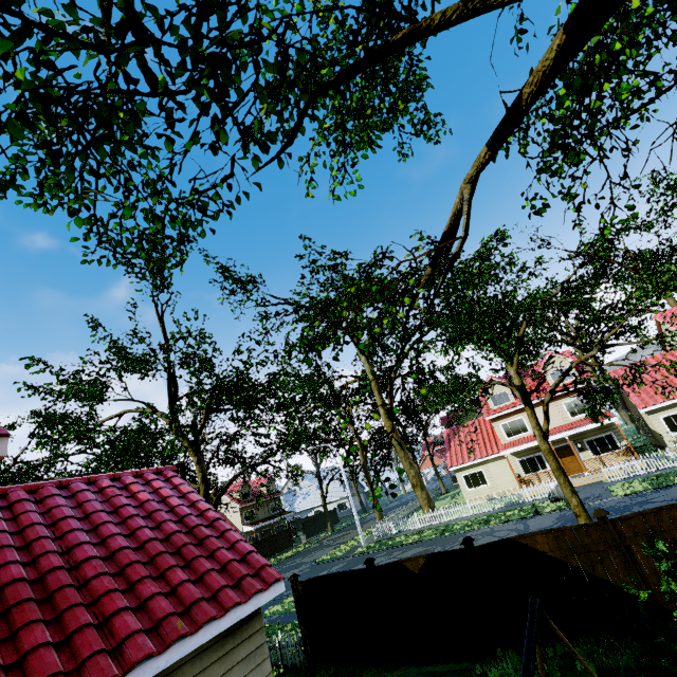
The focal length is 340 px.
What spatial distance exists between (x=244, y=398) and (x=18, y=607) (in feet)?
30.8

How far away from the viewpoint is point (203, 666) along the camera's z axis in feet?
19.1

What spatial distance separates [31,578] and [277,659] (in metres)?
9.85

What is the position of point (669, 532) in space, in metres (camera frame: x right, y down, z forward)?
(6.76, 3.97, 6.93)

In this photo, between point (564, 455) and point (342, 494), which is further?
point (342, 494)

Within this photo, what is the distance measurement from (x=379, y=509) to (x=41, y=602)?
536 cm

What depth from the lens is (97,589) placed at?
18.1ft

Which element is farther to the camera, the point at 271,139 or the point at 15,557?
the point at 15,557

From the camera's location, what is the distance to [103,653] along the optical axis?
469 centimetres

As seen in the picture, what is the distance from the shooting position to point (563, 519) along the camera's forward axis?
17828 millimetres

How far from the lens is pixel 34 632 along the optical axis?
4613mm

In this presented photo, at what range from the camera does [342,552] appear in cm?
2805

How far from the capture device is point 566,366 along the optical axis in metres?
27.3

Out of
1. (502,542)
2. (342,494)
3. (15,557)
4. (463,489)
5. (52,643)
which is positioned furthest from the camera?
(342,494)

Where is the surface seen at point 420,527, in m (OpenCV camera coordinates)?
(6.66, 15.35, 27.52)

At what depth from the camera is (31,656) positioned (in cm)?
437

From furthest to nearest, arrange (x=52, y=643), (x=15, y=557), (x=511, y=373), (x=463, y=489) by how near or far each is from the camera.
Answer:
(x=463, y=489) → (x=511, y=373) → (x=15, y=557) → (x=52, y=643)

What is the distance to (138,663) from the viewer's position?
16.0 feet

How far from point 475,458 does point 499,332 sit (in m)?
19.9

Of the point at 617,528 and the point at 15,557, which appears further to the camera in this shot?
the point at 617,528

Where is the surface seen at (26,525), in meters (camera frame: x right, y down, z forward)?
(-5.73, 3.43, 6.22)

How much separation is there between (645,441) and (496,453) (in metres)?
16.3

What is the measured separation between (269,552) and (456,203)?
147ft
